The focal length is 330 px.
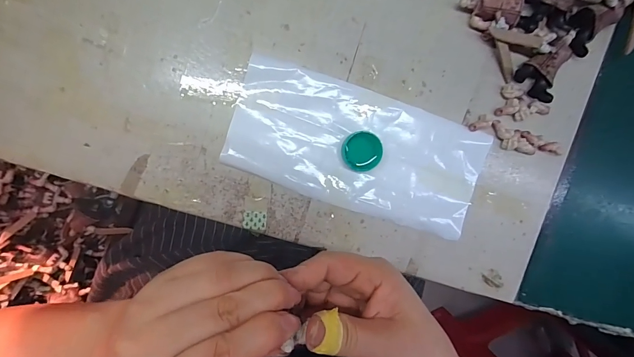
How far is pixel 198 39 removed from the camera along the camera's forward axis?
0.853 ft

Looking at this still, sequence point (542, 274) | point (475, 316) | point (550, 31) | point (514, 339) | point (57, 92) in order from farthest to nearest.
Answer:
point (514, 339) > point (475, 316) > point (542, 274) > point (550, 31) > point (57, 92)

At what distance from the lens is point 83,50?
250mm

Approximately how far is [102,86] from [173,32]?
68 mm

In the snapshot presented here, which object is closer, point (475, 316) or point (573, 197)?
point (573, 197)

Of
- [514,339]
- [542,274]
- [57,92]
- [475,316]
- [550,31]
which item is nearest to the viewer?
[57,92]

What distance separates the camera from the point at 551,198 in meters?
0.31

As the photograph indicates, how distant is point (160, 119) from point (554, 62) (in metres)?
0.32

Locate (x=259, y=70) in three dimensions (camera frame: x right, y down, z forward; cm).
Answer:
(-4.5, -8.5, 26.4)

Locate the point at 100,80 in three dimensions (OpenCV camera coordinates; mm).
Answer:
(-164, -74, 254)

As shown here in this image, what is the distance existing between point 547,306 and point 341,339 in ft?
0.80

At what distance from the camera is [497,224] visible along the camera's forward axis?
301mm

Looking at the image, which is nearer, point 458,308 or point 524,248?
point 524,248

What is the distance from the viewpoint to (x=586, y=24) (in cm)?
28.2

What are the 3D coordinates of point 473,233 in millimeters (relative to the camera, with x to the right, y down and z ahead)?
(140, 49, 300)

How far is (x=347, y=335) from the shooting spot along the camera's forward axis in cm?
18.7

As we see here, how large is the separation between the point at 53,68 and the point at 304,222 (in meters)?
0.22

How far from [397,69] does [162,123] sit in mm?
194

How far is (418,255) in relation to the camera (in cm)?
29.5

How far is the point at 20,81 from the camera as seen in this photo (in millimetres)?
247

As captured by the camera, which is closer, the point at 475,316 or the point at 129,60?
the point at 129,60

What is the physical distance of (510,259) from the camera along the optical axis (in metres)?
0.30

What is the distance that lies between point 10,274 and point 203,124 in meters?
0.38
